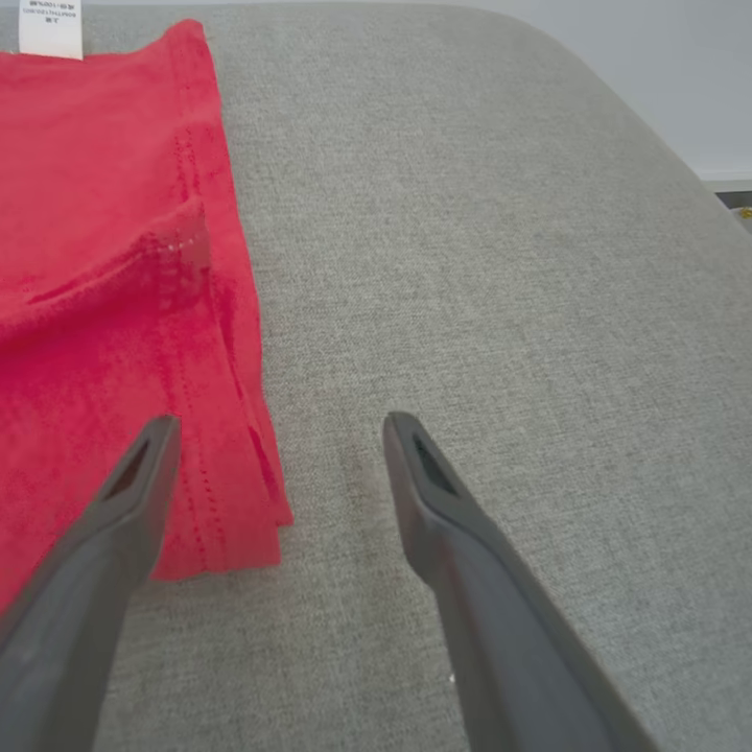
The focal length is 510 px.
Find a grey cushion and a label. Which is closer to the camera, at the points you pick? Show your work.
Grey cushion: pixel (519, 288), depth ≈ 18.3 cm
Label: pixel (45, 40), depth ≈ 21.5 cm
Compare the depths: 18.3 < 21.5
Closer: grey cushion
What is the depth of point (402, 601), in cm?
12.8
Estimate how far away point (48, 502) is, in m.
0.127
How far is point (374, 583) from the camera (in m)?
0.129
